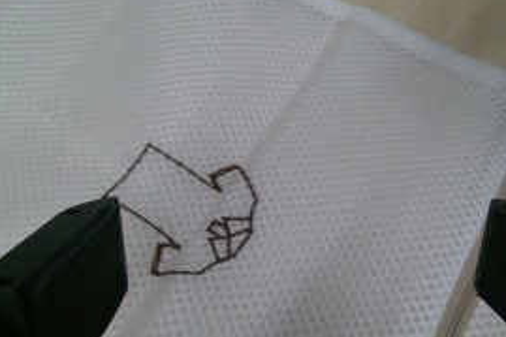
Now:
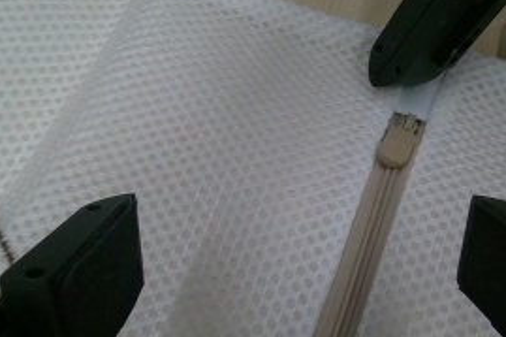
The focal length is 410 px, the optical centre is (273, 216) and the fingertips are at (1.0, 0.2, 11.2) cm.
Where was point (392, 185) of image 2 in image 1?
out of view
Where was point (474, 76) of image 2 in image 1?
out of view
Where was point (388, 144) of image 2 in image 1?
out of view
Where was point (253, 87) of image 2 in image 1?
[416, 108]
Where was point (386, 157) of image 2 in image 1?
out of view
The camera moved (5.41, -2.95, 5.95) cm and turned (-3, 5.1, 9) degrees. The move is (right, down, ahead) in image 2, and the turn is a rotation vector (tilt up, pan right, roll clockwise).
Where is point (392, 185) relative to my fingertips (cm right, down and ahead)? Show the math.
Same point in image 1: out of view, so can't triangulate
Depth by eye ≈ 14.2 cm
Right of the camera = (x - centre x) × depth / focal length = (392 - 273) × 14.2 / 410 = 4.1 cm
Down from the camera = (y - centre y) × depth / focal length = (185 - 216) × 14.2 / 410 = -1.1 cm
Offset = (right, down, depth) - fingertips = (4.1, -1.1, 14.2) - (1.0, 0.2, 11.2) = (3.1, -1.3, 3.0) cm
Between the fingers? no
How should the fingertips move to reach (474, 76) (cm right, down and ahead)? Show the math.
Same point in image 1: out of view, so can't triangulate
Depth by eye ≈ 15.9 cm
Right of the camera = (x - centre x) × depth / focal length = (474 - 273) × 15.9 / 410 = 7.8 cm
Down from the camera = (y - centre y) × depth / focal length = (76 - 216) × 15.9 / 410 = -5.4 cm
Offset = (right, down, depth) - fingertips = (7.8, -5.4, 15.9) - (1.0, 0.2, 11.2) = (6.8, -5.6, 4.7) cm
Between the fingers? no
